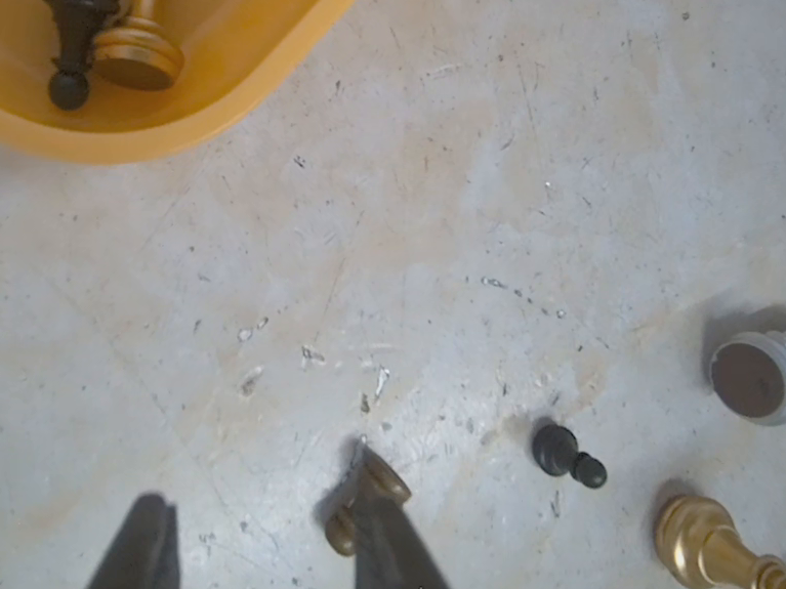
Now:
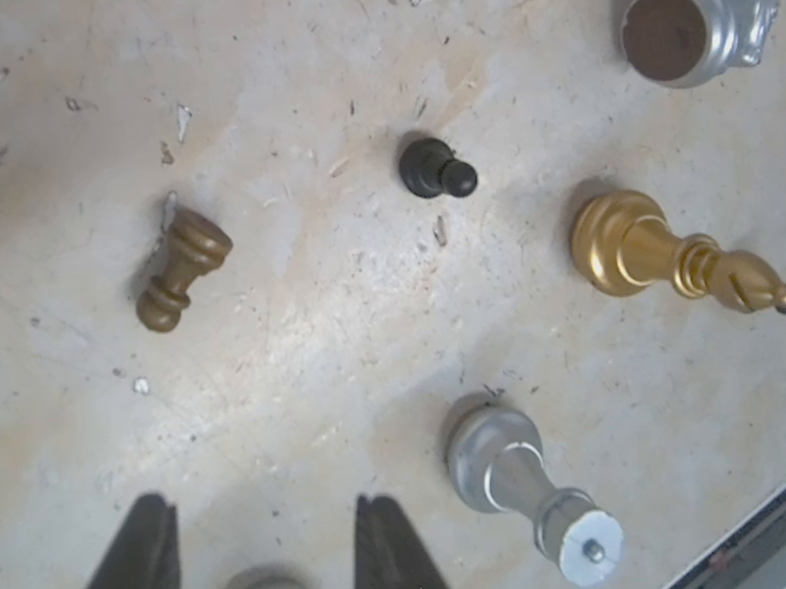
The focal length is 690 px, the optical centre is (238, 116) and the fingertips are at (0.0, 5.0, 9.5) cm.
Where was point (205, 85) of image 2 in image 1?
[402, 354]
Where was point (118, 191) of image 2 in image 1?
[325, 427]
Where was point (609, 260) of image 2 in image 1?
[690, 558]
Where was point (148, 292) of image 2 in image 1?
[337, 517]
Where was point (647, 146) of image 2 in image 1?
[719, 460]
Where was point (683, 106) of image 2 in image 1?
[749, 430]
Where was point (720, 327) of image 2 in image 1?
out of view
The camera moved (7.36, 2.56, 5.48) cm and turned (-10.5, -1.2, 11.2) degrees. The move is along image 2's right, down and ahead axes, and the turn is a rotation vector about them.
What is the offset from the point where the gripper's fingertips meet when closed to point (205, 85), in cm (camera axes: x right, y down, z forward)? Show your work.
Match in image 1: (402, 354)
Lens distortion: small
With the camera's turn undone = (402, 354) rotated by (10.5, 1.2, -11.2) degrees = (440, 185)
Parallax in x = 440 − 205 = 235 px
Pixels from centre = 440 − 238 = 202 px
Depth = (focal length × move right − pixels from centre × move ahead) / parallax = (690 × 7.36 − 202 × 5.48) / 235 = (5078.4 − 1106.96) / 235 = 3971.44 / 235 = 16.9 cm
Right of the camera = (x − centre x) × depth / focal length = (205 − 238) × 16.9 / 690 = -0.8 cm
Down from the camera = (y − centre y) × depth / focal length = (85 − 116) × 16.9 / 690 = -0.8 cm
Offset = (right, down, depth) − fingertips = (-0.8, -0.8, 16.9) − (0.0, 5.0, 9.5) = (-0.8, -5.8, 7.4) cm
Between the fingers? no
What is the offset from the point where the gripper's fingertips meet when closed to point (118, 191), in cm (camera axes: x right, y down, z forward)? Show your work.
Match in image 1: (325, 427)
Lens distortion: small
With the camera's turn undone = (325, 427) rotated by (10.5, 1.2, -11.2) degrees = (378, 264)
Parallax in x = 378 − 118 = 260 px
Pixels from centre = 378 − 238 = 140 px
Depth = (focal length × move right − pixels from centre × move ahead) / parallax = (690 × 7.36 − 140 × 5.48) / 260 = (5078.4 − 767.2) / 260 = 4311.2 / 260 = 16.6 cm
Right of the camera = (x − centre x) × depth / focal length = (118 − 238) × 16.6 / 690 = -2.9 cm
Down from the camera = (y − centre y) × depth / focal length = (191 − 116) × 16.6 / 690 = 1.8 cm
Offset = (right, down, depth) − fingertips = (-2.9, 1.8, 16.6) − (0.0, 5.0, 9.5) = (-2.9, -3.2, 7.1) cm
Between the fingers? no
